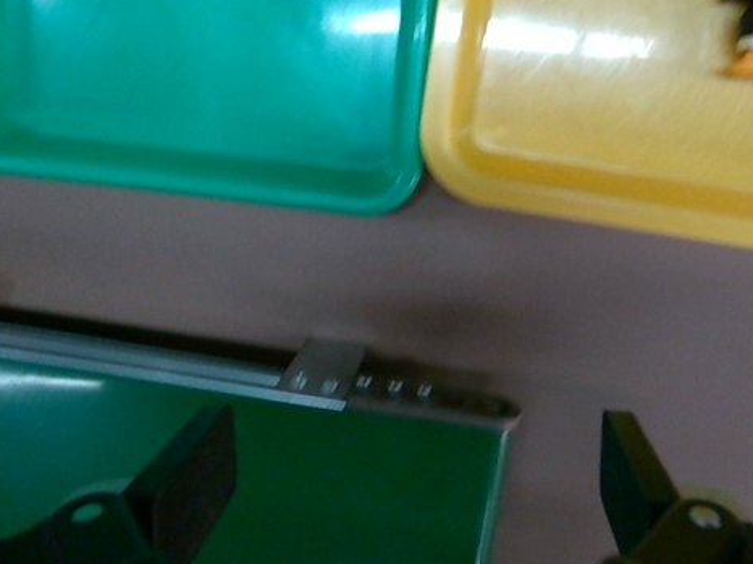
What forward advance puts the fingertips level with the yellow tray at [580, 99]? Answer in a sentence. The remaining forward travel before the fingers are even with the yellow tray at [580, 99] is 17.7 centimetres.
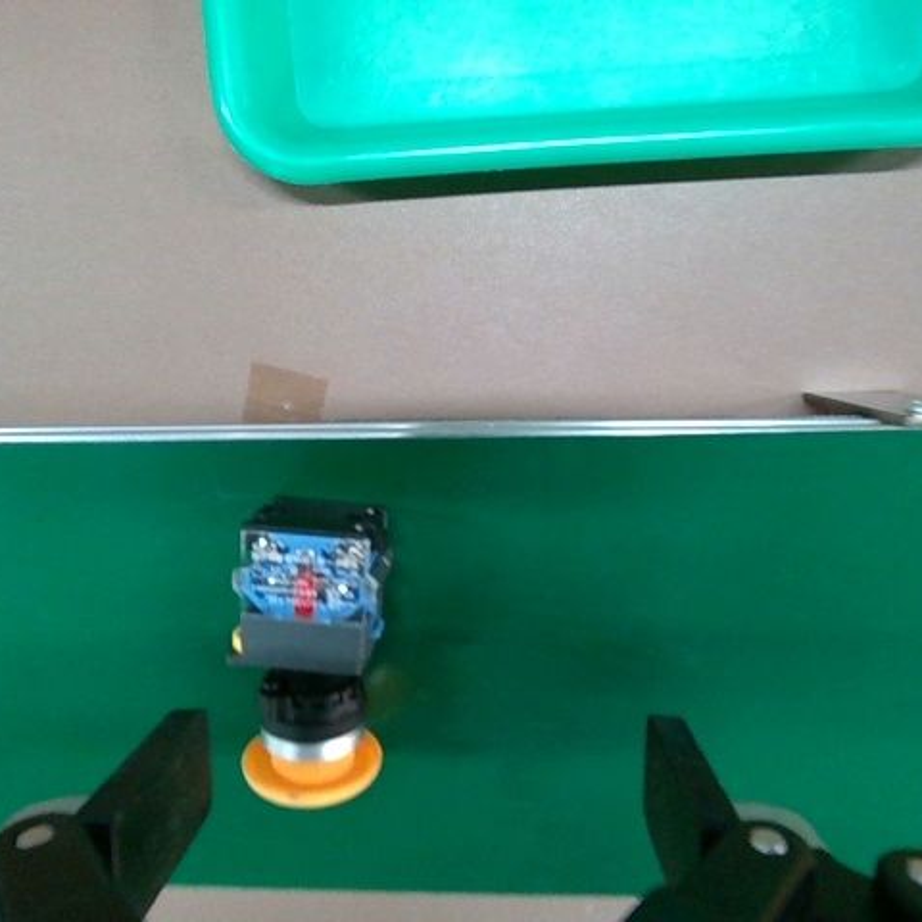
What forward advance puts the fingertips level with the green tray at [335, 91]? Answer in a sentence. The remaining forward travel before the fingers are even with the green tray at [335, 91] is 11.0 centimetres.
